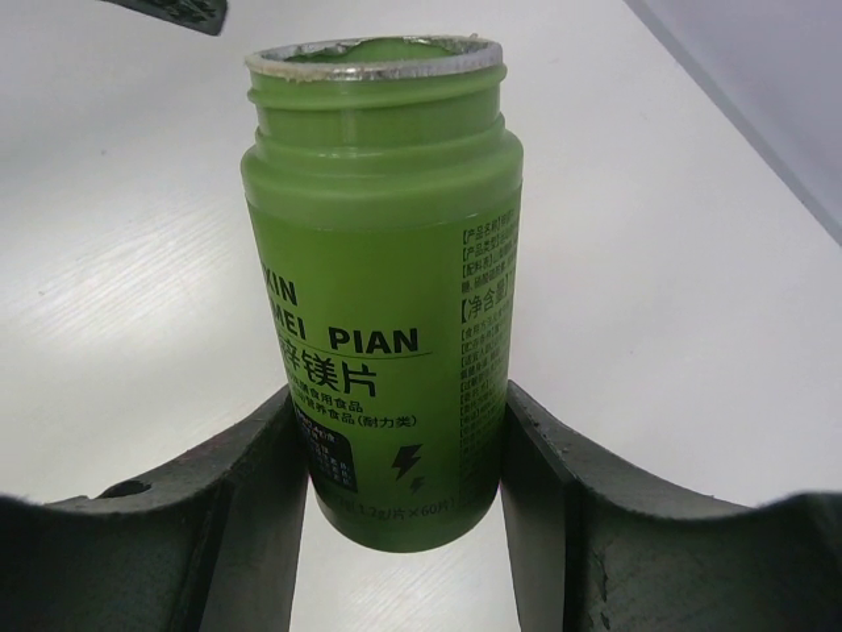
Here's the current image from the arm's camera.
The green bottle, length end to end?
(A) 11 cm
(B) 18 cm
A
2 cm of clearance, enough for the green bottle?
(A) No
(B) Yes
A
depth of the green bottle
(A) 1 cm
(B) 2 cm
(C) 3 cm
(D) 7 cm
D
